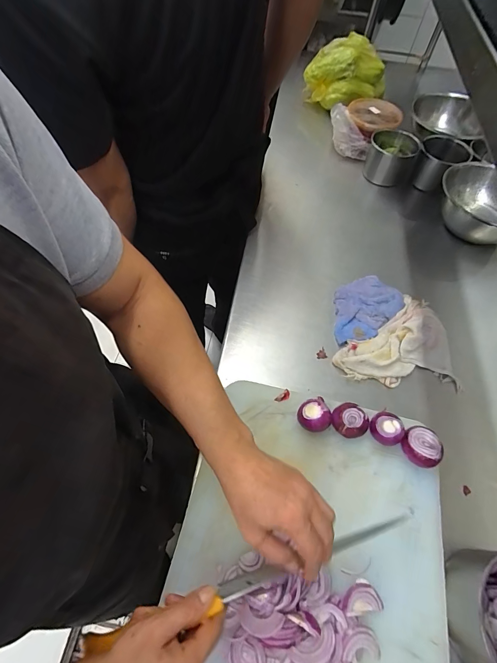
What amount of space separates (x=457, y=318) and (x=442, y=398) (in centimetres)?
24.8

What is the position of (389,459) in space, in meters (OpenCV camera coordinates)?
(0.211, 0.190, 0.480)

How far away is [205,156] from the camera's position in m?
0.563

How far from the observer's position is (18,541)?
0.638 feet

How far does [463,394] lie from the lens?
1.874ft

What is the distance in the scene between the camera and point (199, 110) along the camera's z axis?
49.4 centimetres

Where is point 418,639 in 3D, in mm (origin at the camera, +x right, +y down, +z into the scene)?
(201, 364, 381)

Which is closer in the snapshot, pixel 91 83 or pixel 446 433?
pixel 91 83

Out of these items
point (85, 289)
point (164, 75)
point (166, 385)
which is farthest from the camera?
point (164, 75)

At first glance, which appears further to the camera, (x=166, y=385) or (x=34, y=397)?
(x=166, y=385)

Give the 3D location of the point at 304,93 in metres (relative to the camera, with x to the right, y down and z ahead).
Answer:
(0.180, -0.764, 1.034)

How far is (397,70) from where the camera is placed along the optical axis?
1.357 m

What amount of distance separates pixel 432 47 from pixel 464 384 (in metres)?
1.423

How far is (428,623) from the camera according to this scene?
38.8 cm

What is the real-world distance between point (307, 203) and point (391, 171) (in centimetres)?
25.9

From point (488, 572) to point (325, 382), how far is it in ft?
1.010

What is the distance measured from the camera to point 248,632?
366 millimetres

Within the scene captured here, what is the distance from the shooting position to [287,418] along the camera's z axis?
511 millimetres

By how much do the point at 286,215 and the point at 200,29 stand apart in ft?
1.508

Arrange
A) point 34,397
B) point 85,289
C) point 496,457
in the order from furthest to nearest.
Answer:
point 496,457
point 85,289
point 34,397

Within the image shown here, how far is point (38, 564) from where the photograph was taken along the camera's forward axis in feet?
0.715

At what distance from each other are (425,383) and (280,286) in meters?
0.332

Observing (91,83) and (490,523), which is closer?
(91,83)
